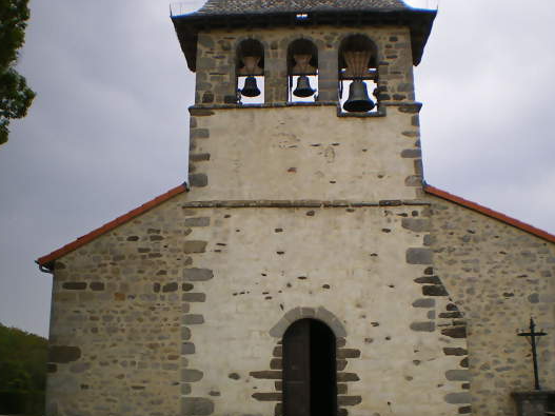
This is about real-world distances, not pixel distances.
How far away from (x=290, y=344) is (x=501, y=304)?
13.4 ft

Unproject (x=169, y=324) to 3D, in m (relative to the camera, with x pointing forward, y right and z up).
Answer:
(11.93, -1.98, -2.14)

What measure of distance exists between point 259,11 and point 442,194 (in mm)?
5262

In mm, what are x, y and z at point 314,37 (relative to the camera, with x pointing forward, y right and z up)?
(13479, 766, 3540)

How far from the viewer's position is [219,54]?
13451mm

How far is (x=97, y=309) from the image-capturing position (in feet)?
39.4

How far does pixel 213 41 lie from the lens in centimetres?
1354

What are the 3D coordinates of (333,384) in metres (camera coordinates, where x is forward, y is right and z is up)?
(13.47, 1.16, -3.69)

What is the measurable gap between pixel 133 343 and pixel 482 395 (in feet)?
21.2

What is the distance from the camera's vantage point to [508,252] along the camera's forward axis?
12.3m

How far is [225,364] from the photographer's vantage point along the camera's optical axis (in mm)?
11673

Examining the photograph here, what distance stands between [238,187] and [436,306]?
435 cm

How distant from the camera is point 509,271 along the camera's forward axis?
482 inches

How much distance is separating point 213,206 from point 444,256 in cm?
456

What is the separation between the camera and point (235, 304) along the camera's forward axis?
12.0 meters

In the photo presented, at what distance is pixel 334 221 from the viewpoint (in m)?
12.3

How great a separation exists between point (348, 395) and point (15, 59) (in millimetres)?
7762

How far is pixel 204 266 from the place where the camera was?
40.0ft
